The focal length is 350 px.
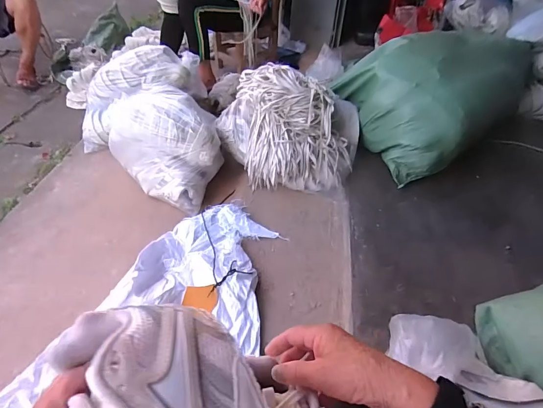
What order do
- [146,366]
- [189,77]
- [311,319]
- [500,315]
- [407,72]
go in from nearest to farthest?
[146,366], [500,315], [311,319], [407,72], [189,77]

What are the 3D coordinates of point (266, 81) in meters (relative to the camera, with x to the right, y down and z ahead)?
(-0.017, -0.439, 1.249)

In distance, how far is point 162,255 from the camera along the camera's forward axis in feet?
3.504

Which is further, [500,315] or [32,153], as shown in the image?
[32,153]

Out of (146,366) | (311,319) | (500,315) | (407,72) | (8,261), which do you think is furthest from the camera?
(407,72)

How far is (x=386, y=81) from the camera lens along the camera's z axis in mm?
1281

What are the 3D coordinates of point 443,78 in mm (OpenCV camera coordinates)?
(592, -431, 1193)

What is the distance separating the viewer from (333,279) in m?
1.034

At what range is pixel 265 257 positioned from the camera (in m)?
1.079

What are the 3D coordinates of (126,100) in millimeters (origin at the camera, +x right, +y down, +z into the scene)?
(-555, -395, 1327)

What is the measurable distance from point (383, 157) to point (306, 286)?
64.5cm

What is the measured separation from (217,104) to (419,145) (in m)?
0.973

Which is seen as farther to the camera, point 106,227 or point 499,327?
point 106,227

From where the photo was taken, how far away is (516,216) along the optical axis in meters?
1.230

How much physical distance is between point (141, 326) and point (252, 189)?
1068 mm

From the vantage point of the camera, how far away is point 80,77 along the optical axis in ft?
6.105

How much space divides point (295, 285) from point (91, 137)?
1.146 metres

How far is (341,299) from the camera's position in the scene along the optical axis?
0.986m

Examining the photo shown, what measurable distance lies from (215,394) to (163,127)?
3.610 feet

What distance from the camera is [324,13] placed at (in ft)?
7.506

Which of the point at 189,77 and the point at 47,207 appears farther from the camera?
the point at 189,77

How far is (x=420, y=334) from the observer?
2.407ft

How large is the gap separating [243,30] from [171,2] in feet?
1.276
